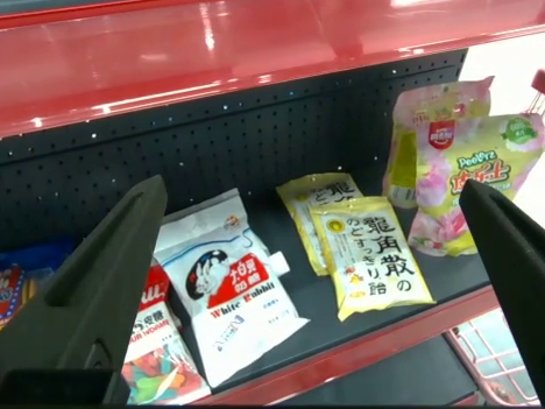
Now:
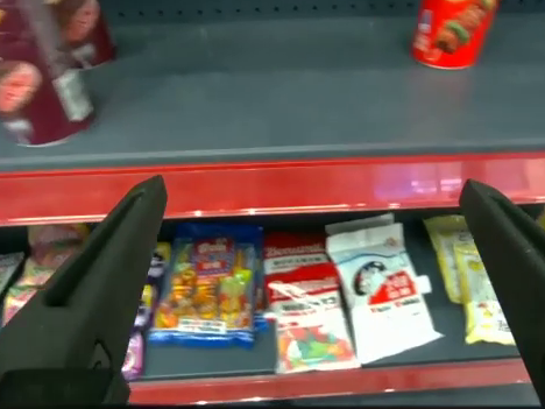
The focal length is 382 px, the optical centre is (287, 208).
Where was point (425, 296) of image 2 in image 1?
[282, 278]
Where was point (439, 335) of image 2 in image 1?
[304, 321]
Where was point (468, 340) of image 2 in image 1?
[341, 317]
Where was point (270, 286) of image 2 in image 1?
hidden
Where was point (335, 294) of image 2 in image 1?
[162, 306]
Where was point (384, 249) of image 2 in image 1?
[225, 233]
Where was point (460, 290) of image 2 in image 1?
[325, 260]
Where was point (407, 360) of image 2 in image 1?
[270, 365]
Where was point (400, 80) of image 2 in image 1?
out of view
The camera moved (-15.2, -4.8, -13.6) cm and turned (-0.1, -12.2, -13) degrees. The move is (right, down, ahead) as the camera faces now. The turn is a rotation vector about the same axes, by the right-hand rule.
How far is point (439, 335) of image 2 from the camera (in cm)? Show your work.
Match in image 1: (304, 321)
Lens distortion: small
Corrected for the turn = (304, 321) rotated by (0.1, 12.2, 13) degrees = (360, 333)
Shift in x = 360 - 439 = -79 px
Pixels from centre = 360 - 287 = 73 px
Depth = (focal length × move right - pixels from centre × move ahead) / shift = (382 × (-15.2) - 73 × (-13.6)) / (-79) = (-5806.4 - (-992.8)) / (-79) = -4813.6 / (-79) = 60.9 cm
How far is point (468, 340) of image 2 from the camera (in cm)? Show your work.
Match in image 1: (341, 317)
Lens distortion: small
Corrected for the turn = (341, 317) rotated by (0.1, 12.2, 13) degrees = (399, 341)
Shift in x = 399 - 468 = -69 px
Pixels from centre = 399 - 287 = 112 px
Depth = (focal length × move right - pixels from centre × move ahead) / shift = (382 × (-15.2) - 112 × (-13.6)) / (-69) = (-5806.4 - (-1523.2)) / (-69) = -4283.2 / (-69) = 62.1 cm
